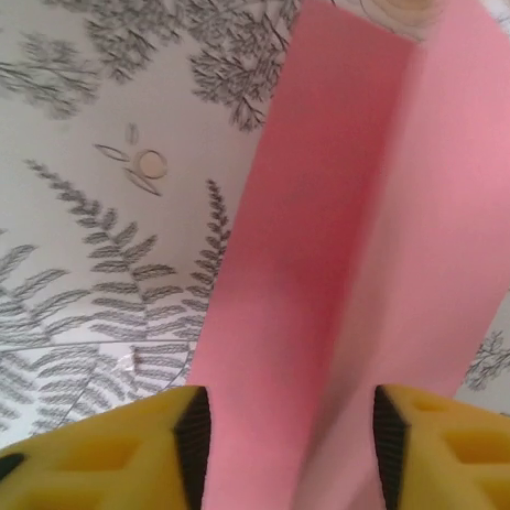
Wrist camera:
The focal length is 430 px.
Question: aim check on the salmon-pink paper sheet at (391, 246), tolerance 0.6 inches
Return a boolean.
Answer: false

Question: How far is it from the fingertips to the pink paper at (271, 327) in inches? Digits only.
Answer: 1.5

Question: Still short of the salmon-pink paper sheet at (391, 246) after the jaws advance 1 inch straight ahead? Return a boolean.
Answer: true

